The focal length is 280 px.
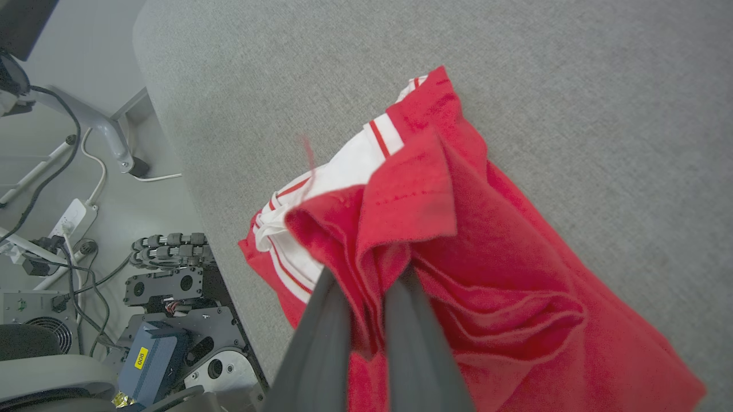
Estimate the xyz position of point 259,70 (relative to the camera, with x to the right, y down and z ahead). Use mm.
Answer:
(-101, -129, 269)

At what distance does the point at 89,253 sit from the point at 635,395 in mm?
1603

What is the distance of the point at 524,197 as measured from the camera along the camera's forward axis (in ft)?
0.536

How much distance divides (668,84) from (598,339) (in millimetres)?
166

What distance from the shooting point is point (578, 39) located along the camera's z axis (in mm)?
191

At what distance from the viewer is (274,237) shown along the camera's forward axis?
19.8 cm

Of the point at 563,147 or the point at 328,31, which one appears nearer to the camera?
the point at 563,147

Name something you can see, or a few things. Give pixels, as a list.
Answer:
- garment [504, 268]

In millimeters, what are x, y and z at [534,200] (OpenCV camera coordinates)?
(101, -2, 165)

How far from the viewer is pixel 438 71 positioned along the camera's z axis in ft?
0.582

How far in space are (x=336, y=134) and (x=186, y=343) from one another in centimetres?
42.7

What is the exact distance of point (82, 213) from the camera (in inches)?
44.77

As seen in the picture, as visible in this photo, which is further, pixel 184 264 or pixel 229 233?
pixel 184 264

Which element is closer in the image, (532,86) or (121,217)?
(532,86)

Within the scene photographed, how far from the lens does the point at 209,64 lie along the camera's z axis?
0.979 ft

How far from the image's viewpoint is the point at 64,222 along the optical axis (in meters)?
1.143

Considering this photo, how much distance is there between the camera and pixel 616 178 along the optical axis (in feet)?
0.515

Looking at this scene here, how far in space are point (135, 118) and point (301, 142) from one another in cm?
136.6
